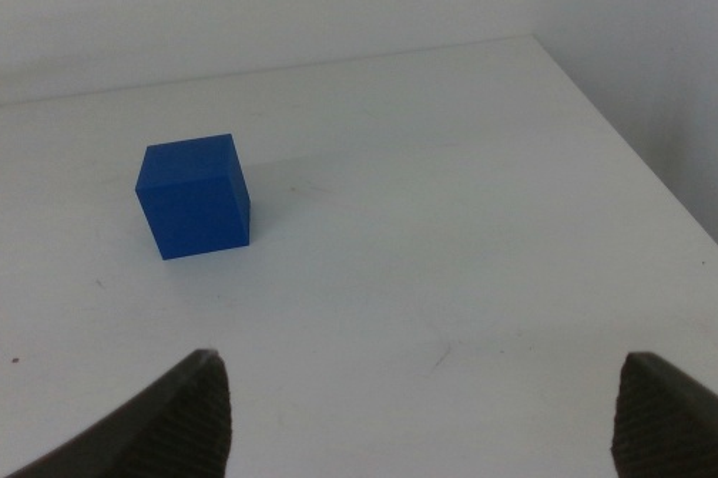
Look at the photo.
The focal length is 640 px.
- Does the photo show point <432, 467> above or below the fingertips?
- Below
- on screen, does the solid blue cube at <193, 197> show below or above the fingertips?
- Above
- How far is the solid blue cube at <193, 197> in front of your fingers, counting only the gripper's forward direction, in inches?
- 9.5 in
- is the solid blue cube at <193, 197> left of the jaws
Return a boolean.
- True
